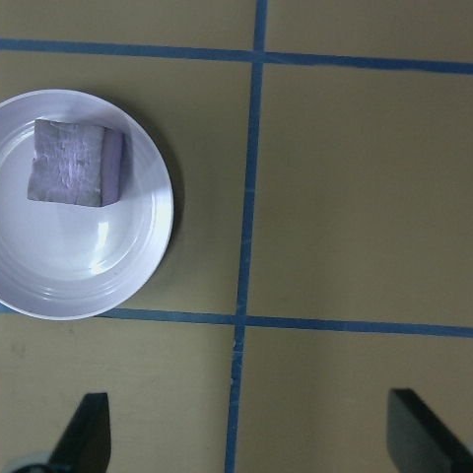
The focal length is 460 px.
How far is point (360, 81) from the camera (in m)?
0.40
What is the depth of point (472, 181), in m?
0.41
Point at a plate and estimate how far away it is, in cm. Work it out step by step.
Location: (61, 261)
Endpoints: (58, 90), (58, 318)
Size in pixels = 318 - 90 = 228 px
Actual size ≈ 19.8 cm
Depth = focal length × actual size / size in pixels = 460 × 19.8 / 228 = 39.9 cm
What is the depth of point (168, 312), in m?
0.43
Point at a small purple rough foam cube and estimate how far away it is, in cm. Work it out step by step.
Location: (76, 165)
Endpoints: (34, 159), (119, 168)
Size in pixels = √((119 - 34)² + (168 - 159)²) = 85 px
Actual size ≈ 7.0 cm
Depth = focal length × actual size / size in pixels = 460 × 7.0 / 85 = 37.9 cm
